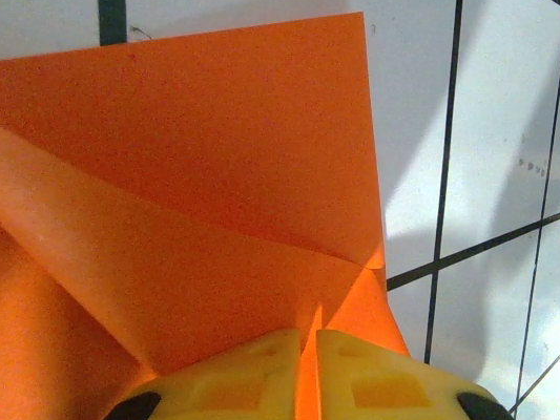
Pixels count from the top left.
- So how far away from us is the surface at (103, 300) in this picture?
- 6.5 centimetres
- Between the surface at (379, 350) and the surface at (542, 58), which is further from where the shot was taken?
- The surface at (542, 58)
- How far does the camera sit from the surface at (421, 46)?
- 10.9 centimetres
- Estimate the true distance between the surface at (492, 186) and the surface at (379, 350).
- 10.2 centimetres
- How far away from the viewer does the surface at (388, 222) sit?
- 11.3 centimetres
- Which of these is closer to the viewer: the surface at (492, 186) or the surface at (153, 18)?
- The surface at (153, 18)
